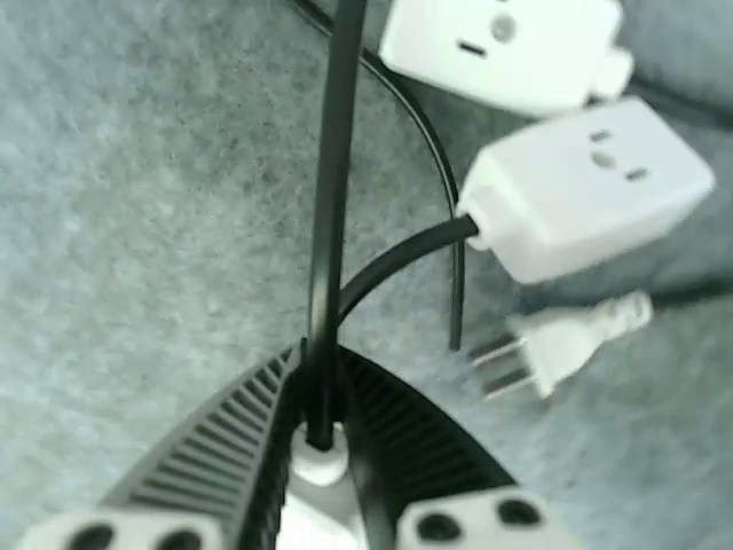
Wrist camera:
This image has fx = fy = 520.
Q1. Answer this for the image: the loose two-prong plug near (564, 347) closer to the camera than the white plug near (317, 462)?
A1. No

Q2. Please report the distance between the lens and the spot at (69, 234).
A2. Approx. 0.156 m

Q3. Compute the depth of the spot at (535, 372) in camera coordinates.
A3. Approx. 0.157 m

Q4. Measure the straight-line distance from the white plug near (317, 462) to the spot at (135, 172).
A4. Approx. 0.096 m

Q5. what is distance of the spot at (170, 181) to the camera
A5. Approx. 0.150 m

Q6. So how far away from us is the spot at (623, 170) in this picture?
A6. Approx. 0.114 m

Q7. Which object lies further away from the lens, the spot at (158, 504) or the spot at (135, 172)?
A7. The spot at (135, 172)

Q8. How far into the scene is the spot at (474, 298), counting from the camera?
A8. Approx. 0.151 m

